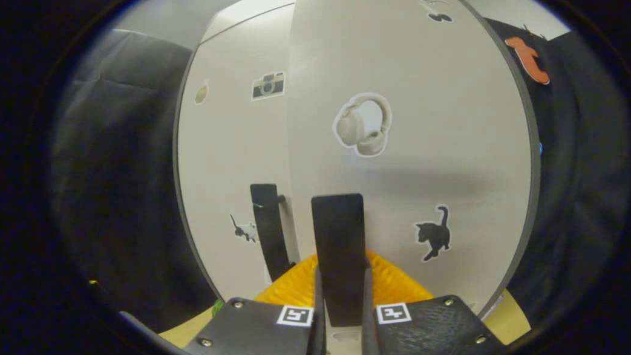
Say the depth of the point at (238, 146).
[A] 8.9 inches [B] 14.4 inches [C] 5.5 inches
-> [A]
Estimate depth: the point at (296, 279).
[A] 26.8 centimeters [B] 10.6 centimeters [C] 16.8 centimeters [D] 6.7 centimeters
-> [B]
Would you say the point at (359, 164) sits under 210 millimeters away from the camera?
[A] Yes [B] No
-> [A]
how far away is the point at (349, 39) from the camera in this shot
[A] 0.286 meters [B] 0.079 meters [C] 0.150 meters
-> [C]
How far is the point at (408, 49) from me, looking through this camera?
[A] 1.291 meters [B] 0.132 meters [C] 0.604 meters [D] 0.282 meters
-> [B]
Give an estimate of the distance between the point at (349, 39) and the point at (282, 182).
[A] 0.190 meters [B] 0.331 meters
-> [A]
